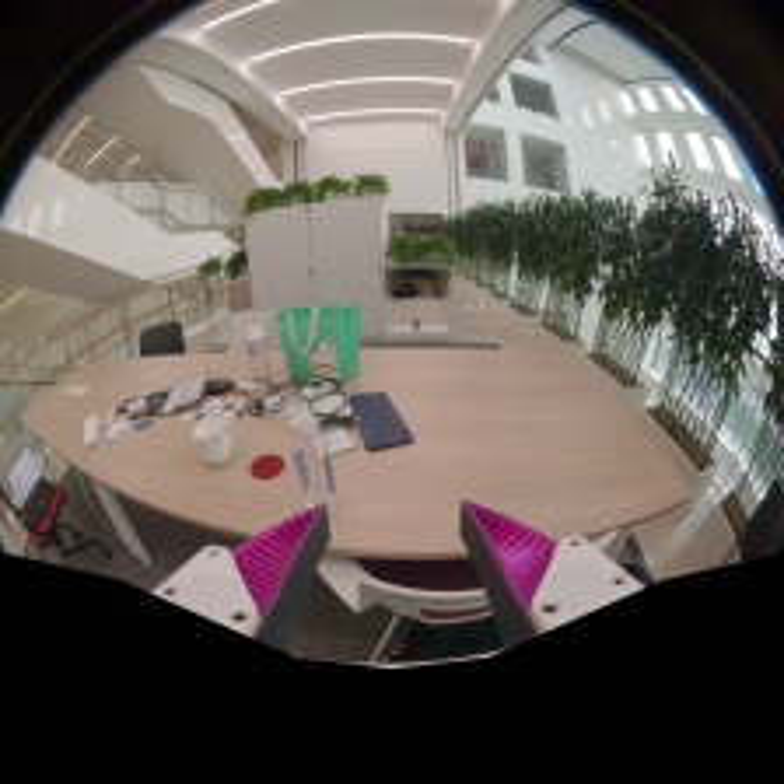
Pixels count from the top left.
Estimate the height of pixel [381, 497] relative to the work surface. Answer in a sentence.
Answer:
Measured up from the work surface, pixel [381, 497] is at 0.000 m.
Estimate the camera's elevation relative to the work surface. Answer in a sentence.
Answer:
The camera is 0.478 m above the work surface.
